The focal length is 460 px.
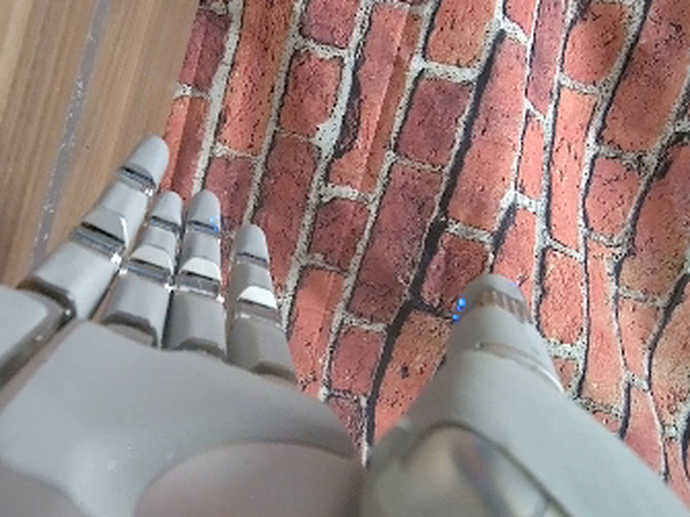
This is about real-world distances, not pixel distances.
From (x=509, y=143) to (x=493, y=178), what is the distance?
0.038m

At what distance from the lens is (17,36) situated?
0.162 m

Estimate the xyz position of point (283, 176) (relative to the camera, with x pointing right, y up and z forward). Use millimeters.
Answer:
(-76, 90, 534)

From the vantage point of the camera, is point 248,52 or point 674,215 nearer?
point 248,52

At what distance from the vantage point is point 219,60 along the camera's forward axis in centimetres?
50.7

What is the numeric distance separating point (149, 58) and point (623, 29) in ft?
1.793

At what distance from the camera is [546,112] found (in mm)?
598

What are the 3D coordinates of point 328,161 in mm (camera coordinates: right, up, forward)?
(-23, 102, 528)

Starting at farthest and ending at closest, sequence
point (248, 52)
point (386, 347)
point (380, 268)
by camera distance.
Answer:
point (386, 347)
point (380, 268)
point (248, 52)

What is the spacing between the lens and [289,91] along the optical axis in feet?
1.684

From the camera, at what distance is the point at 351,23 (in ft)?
1.667

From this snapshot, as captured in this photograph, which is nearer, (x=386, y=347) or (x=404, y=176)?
(x=404, y=176)

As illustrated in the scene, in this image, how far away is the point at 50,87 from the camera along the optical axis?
0.200 metres

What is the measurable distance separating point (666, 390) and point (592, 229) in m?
0.216

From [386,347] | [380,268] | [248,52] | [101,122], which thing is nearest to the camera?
[101,122]

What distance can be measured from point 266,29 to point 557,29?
0.343 metres

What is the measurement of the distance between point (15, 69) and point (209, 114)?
36.0cm

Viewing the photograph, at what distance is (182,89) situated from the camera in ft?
1.670

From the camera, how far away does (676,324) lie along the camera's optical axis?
671 millimetres

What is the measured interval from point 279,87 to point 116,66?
252 mm

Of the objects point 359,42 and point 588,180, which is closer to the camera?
point 359,42

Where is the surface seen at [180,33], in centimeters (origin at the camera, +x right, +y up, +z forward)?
(-16.6, 20.9, 43.1)

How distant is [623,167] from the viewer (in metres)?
0.641
